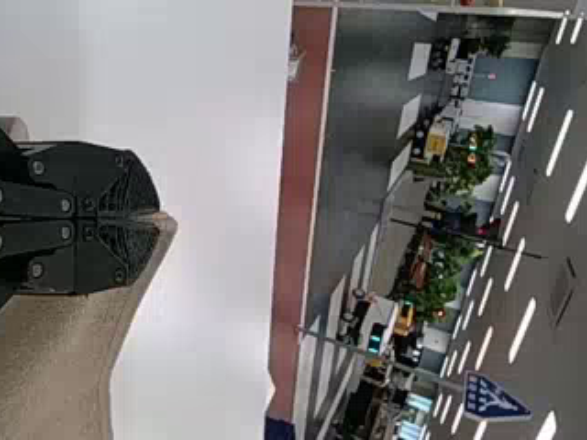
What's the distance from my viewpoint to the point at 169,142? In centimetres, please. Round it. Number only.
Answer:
36
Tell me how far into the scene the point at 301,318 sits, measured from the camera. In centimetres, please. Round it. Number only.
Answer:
379
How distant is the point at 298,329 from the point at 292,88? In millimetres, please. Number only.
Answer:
2219
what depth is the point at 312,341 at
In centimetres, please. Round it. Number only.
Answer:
441
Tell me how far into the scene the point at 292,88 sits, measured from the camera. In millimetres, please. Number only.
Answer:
2686
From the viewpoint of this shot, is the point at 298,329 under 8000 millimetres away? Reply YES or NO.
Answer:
YES
